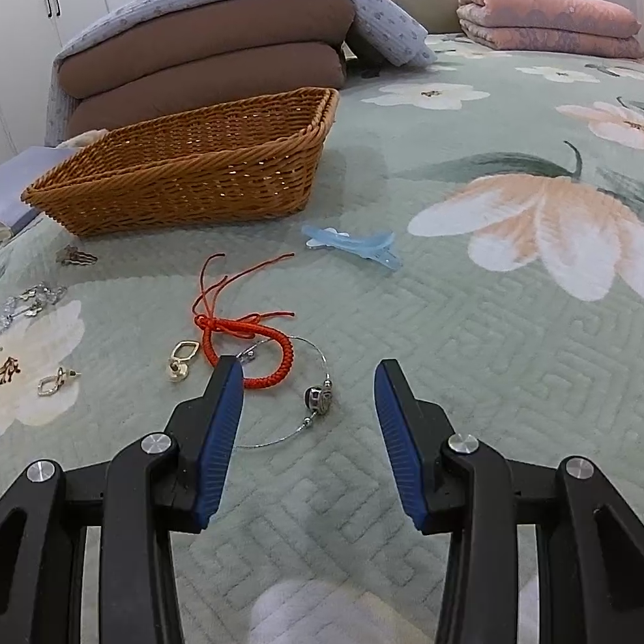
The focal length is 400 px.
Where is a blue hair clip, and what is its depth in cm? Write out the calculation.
Position in the image: (352, 242)
Opposite edges: (306, 244), (391, 251)
Size in pixels = sqrt((391 - 306)^2 + (251 - 244)^2) = 85 px
Physical size: about 5.5 cm
Depth = focal length * physical size / size in pixels = 400 * 5.5 / 85 = 25.9 cm
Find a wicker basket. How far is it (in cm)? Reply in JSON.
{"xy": [192, 171], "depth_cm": 25.4}
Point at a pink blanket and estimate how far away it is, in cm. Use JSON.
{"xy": [551, 17], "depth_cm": 89.9}
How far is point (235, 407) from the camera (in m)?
0.105
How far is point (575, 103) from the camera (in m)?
0.454
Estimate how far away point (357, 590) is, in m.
0.094
